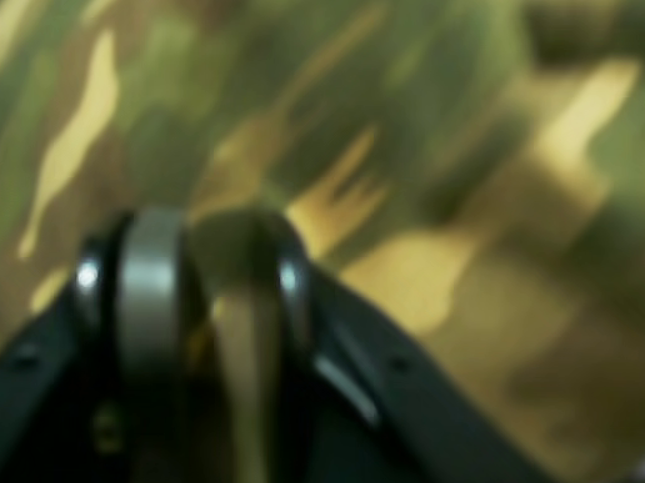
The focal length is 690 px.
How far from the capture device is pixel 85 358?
0.084 m

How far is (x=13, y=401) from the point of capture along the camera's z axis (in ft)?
0.235

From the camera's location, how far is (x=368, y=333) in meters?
0.090

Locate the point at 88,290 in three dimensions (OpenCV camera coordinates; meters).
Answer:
(-0.032, 0.006, 0.089)

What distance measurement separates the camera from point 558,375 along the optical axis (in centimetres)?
12.0

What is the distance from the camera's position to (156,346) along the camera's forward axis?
3.39 inches

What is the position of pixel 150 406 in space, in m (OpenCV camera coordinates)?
(-0.023, 0.022, 0.088)

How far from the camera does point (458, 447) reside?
0.070 m

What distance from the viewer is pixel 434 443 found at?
0.229 feet

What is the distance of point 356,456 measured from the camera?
0.081 m

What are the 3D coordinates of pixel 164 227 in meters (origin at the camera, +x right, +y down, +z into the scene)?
(-0.022, -0.002, 0.095)

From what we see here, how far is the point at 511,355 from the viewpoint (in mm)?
121
